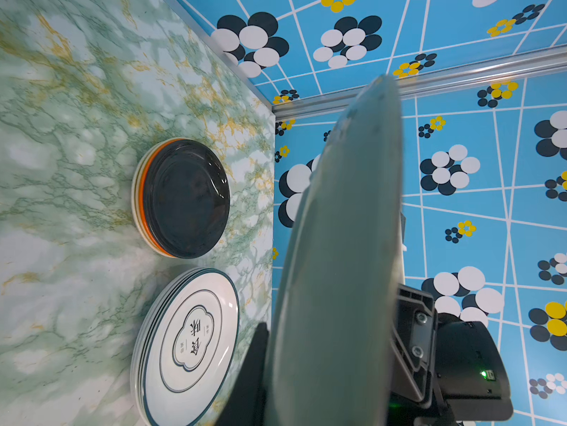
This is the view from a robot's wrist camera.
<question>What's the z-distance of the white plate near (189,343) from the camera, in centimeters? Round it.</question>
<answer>approx. 33 cm</answer>
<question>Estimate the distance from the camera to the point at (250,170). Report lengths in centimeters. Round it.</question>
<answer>approx. 53 cm</answer>
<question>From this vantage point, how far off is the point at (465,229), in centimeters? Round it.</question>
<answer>approx. 53 cm</answer>
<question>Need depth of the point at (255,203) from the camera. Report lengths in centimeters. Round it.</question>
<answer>approx. 56 cm</answer>
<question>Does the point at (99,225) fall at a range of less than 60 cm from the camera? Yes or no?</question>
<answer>yes</answer>
